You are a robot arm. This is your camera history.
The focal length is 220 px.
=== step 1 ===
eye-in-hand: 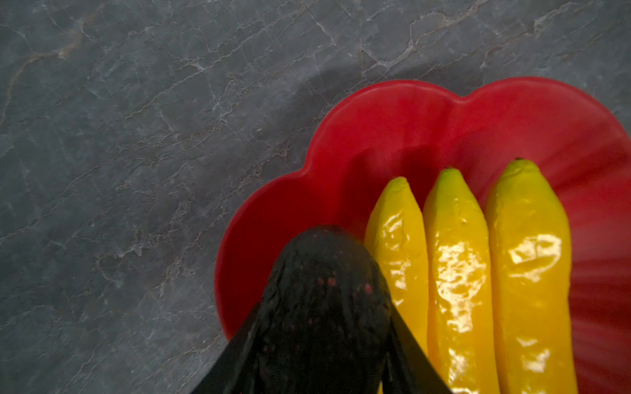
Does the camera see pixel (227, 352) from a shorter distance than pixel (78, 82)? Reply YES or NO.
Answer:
YES
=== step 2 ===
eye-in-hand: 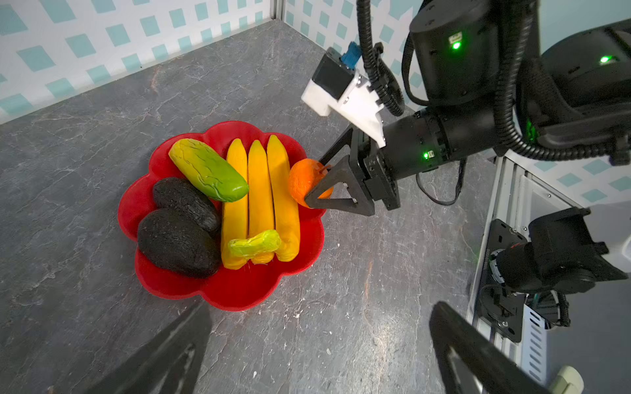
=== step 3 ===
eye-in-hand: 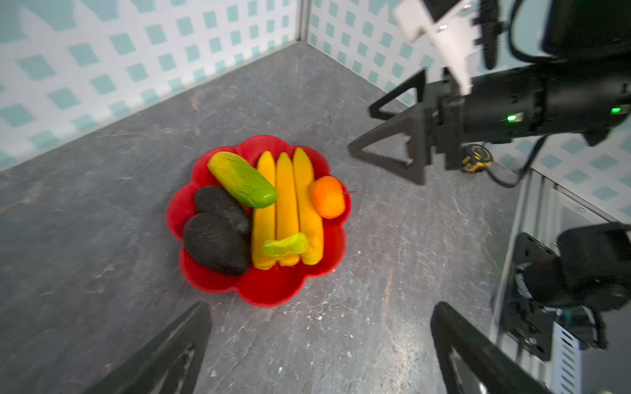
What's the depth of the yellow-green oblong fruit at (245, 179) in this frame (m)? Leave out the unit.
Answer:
0.304
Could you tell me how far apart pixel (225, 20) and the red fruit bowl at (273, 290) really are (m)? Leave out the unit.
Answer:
0.565
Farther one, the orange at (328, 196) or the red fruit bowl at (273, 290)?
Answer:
orange
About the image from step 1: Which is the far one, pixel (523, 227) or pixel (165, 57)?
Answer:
pixel (165, 57)
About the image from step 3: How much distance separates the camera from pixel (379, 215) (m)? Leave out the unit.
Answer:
0.404
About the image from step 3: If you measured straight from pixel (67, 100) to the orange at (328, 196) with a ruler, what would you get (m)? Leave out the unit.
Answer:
0.473
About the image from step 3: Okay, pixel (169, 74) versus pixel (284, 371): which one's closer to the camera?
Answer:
pixel (284, 371)
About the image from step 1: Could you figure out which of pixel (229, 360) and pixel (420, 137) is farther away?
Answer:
pixel (420, 137)
